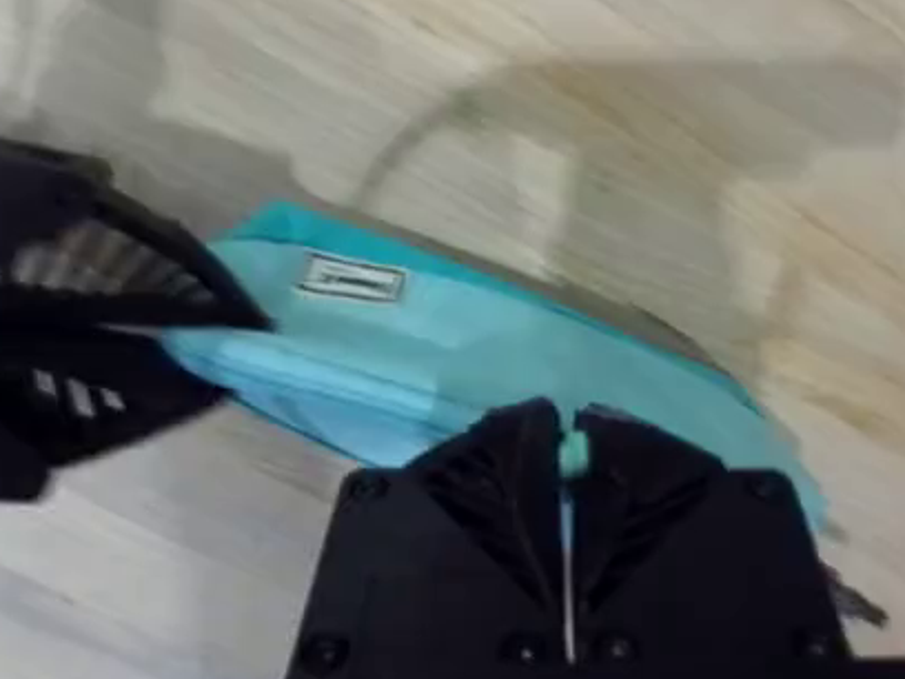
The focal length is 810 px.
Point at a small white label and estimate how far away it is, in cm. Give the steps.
Position in the image: (347, 278)
Edges: (310, 271), (403, 290)
Apparent span = √((403 - 310)² + (290 - 271)²) = 95 px
True span ≈ 3.1 cm
Depth = focal length × true span / apparent span = 810 × 3.1 / 95 = 26.4 cm
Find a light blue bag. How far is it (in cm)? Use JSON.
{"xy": [415, 342], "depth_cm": 25.3}
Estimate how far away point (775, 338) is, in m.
0.331
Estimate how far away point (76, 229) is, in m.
0.192
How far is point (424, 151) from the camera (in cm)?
30.9
